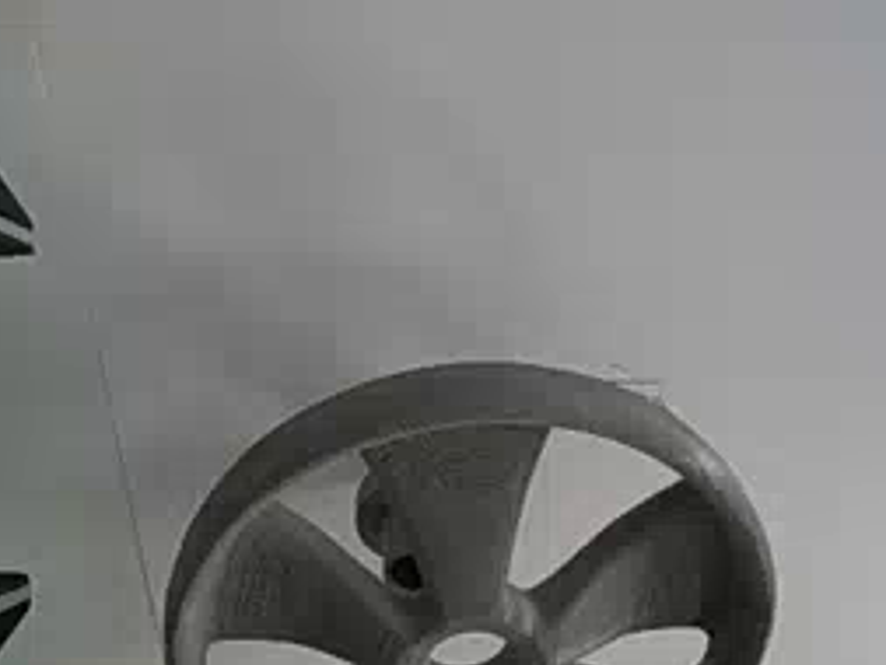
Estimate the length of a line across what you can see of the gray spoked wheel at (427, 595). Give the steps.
True span ≈ 27.4 cm
Edges: (169, 595), (772, 595)
Span in the image = 772 − 169 = 603 px
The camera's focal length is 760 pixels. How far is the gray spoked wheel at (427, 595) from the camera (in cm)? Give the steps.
Depth = focal length × true span / span in the image = 760 × 27.4 / 603 = 34.5 cm
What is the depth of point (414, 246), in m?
0.440
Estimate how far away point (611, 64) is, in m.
0.385
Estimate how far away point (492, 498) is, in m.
0.327
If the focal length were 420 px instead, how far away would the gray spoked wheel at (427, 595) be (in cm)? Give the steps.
Depth = focal length × true span / span in the image = 420 × 27.4 / 603 = 19.1 cm
